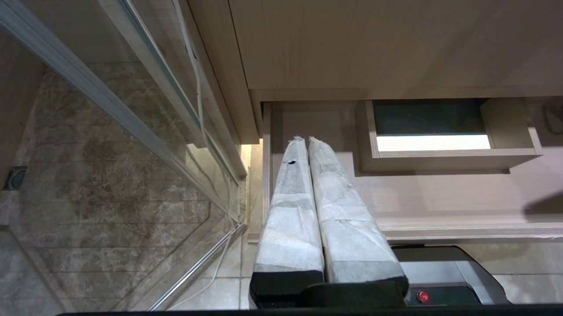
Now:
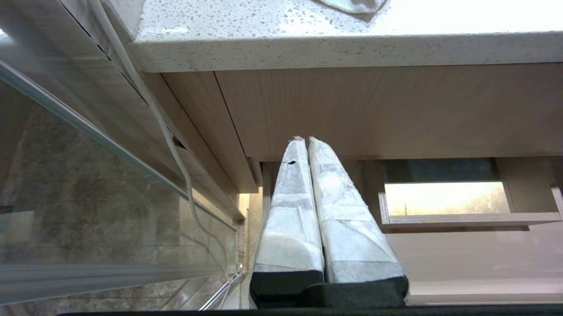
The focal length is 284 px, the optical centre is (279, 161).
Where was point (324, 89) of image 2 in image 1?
out of view
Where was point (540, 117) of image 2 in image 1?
[507, 37]
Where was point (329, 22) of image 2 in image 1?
out of view
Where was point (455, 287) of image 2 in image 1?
[442, 223]
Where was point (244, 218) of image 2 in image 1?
[246, 174]
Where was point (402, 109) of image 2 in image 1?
[384, 25]
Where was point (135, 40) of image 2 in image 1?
out of view
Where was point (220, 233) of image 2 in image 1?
[224, 175]
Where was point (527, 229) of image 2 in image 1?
[507, 171]
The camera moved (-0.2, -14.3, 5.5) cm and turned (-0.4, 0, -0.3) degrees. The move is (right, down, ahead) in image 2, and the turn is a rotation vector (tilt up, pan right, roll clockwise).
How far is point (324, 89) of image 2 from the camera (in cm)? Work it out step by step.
In image 1: out of view, so can't triangulate
Estimated depth: about 33.0 cm
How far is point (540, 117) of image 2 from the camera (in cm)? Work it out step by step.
In image 1: (507, 37)
Lens distortion: too large to triangulate
Estimated depth: about 40.6 cm
